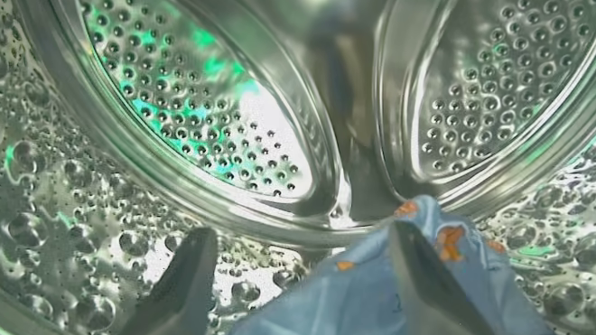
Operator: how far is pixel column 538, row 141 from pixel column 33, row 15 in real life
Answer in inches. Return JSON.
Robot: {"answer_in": 18.3}
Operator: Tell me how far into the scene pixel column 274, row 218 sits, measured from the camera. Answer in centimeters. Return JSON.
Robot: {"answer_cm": 47.7}
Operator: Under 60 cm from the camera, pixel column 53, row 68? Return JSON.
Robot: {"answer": true}
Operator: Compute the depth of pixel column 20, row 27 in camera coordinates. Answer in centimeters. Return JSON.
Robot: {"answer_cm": 36.3}
